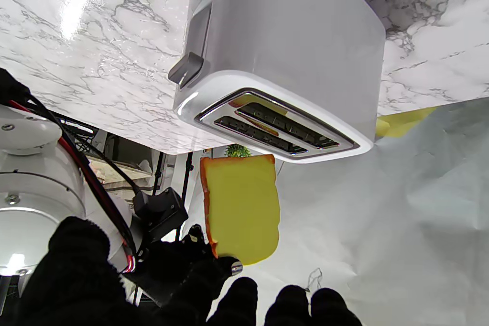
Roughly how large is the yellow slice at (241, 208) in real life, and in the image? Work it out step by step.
Actual size: about 13.3 cm
Edges: (236, 157), (247, 264)
Size in pixels = sqrt((247 - 236)^2 + (264 - 157)^2) = 108 px
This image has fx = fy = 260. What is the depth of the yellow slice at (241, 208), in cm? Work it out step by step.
Distance = focal length * actual size / size in pixels = 260 * 13.3 / 108 = 32.0 cm
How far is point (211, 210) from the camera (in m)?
0.309
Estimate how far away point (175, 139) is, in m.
0.908
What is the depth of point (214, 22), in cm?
23.0
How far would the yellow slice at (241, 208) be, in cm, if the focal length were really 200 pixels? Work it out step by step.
Distance = focal length * actual size / size in pixels = 200 * 13.3 / 108 = 24.6 cm
